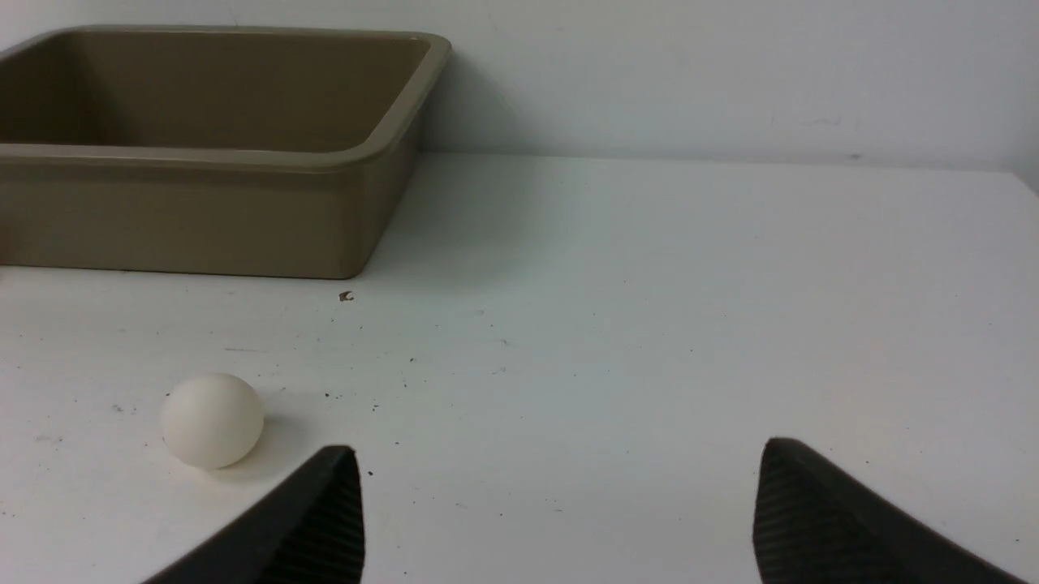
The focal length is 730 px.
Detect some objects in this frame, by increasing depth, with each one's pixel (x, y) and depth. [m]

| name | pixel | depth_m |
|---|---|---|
| white ball | [213, 420] | 0.298 |
| brown plastic bin | [243, 151] | 0.372 |

